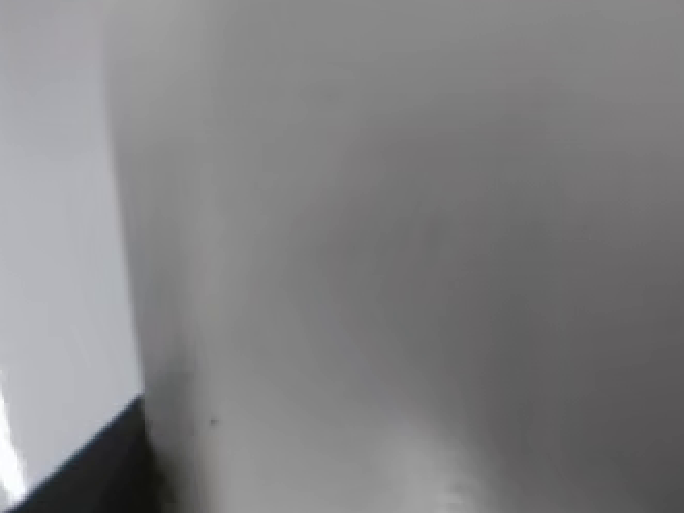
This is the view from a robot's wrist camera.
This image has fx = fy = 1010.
Which is closer to where the photo was taken from, point x=261, y=402 or point x=40, y=174? point x=261, y=402
Work out whether point x=36, y=154 or point x=678, y=168 is the more distant one. point x=36, y=154
In this picture, how far from the camera is point x=127, y=309? In millimetres, please. Digits only. 162
What's the z-distance of point x=364, y=255 from the camera? In millimetres, please. Digits only. 96
Q: distance between point x=36, y=154 and point x=127, y=309? In millimetres, please. Digits only. 27
Need depth of point x=620, y=431 from the camera. In millimetres, please. Digits only. 101
How far do you reckon point x=620, y=431 is from point x=364, y=255? In millimetres, please. Digits only. 32
